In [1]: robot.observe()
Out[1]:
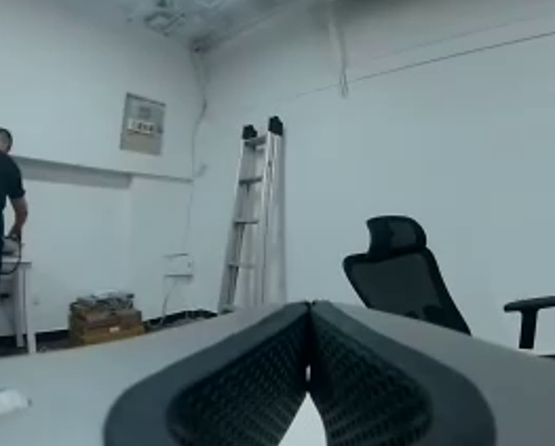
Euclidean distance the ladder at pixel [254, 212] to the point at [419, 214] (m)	1.30
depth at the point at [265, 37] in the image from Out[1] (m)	2.75
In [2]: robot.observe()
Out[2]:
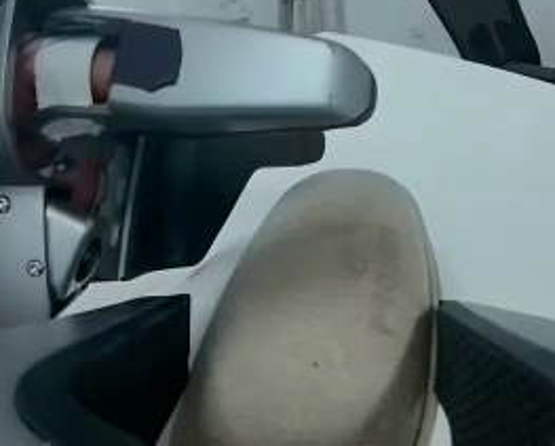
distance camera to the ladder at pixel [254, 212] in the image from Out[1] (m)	2.66
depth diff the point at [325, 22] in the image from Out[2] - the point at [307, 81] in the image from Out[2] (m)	1.95
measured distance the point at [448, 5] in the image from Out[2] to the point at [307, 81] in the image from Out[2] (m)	1.05
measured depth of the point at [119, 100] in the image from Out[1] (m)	2.61
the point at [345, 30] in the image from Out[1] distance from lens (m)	2.24
